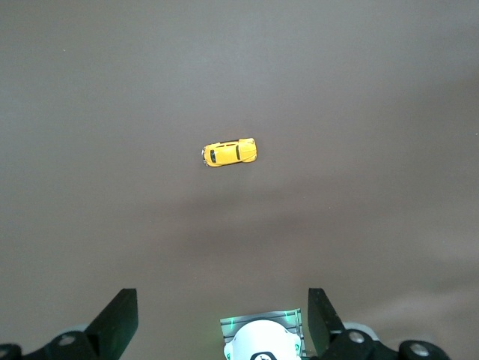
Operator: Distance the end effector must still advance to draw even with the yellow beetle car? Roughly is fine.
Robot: 41 centimetres
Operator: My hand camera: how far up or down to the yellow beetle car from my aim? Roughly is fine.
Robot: up: 8 centimetres
